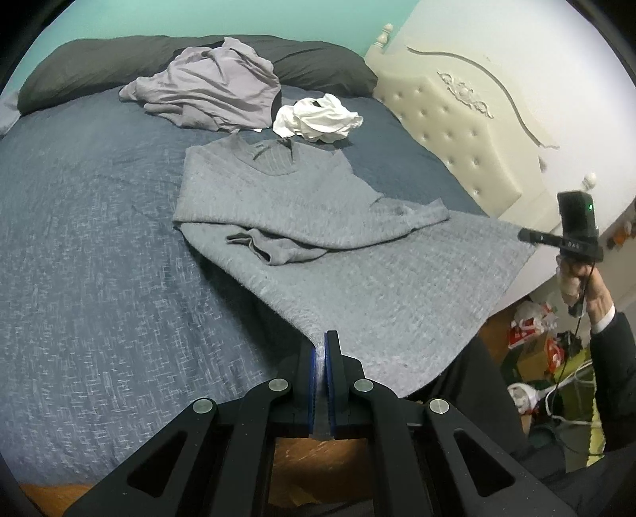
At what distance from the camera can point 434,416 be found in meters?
0.062

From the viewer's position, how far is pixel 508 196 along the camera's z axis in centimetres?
79.6

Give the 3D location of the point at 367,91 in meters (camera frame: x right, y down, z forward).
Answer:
(0.272, -0.997, 1.085)

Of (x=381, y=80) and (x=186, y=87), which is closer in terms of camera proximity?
(x=186, y=87)

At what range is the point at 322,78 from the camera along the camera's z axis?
36.30 inches

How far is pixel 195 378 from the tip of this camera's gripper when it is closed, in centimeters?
22.2

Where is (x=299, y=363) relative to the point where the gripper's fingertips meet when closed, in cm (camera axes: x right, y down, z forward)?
(-0.8, 0.4, -3.5)

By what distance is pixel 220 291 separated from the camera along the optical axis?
0.335 meters

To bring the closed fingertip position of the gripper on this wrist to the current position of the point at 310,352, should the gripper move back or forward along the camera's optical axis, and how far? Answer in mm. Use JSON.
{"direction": "back", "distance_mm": 26}

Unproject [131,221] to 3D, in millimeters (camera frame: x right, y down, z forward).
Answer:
(-317, -82, 320)

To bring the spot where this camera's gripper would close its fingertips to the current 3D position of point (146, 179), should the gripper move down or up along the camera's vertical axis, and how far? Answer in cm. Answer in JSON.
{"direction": "up", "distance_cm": 21.3}

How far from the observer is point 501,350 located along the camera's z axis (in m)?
1.265

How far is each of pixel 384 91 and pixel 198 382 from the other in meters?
1.558

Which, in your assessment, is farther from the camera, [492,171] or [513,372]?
[513,372]

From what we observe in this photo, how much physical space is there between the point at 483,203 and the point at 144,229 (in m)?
1.212

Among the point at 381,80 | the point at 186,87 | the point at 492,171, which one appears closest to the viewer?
the point at 186,87

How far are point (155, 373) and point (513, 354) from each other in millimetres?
1808

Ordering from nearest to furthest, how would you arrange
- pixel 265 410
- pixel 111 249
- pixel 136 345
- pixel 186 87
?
pixel 265 410 → pixel 136 345 → pixel 111 249 → pixel 186 87

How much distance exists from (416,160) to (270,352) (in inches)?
38.42

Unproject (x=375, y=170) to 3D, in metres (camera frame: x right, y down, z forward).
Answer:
(0.184, -0.326, 0.739)

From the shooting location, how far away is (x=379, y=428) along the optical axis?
0.060 meters

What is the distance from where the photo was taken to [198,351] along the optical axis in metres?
0.276

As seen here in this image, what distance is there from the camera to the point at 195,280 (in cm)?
32.8

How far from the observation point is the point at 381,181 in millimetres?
712

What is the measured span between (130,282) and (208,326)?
5.44 inches

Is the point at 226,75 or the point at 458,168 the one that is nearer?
the point at 226,75

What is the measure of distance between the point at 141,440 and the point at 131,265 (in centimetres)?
24.8
